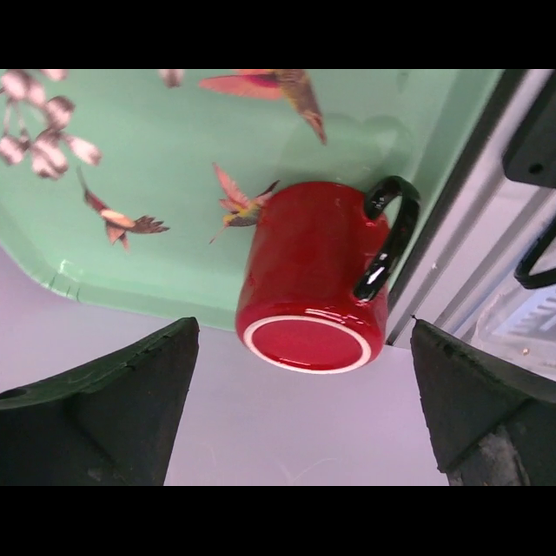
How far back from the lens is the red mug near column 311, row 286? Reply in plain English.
The camera is 17.7cm from the red mug near column 311, row 286.
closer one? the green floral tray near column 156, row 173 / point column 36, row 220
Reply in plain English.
the green floral tray near column 156, row 173
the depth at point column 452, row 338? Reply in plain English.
That's 11.4cm.
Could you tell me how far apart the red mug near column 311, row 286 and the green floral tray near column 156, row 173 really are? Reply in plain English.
Estimated: 13.1cm.
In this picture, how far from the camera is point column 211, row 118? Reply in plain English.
Maybe 20.0cm.
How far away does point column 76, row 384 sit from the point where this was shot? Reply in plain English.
Looks like 8.5cm.
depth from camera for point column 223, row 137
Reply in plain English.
It's roughly 20.8cm from the lens.
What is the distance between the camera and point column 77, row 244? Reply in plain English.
That's 32.1cm.
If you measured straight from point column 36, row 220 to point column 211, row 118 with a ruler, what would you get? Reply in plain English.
About 18.9cm.
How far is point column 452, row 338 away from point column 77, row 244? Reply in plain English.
About 30.6cm, straight-line.
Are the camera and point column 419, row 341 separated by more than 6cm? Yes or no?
Yes.
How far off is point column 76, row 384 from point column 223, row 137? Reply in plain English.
Roughly 16.0cm.
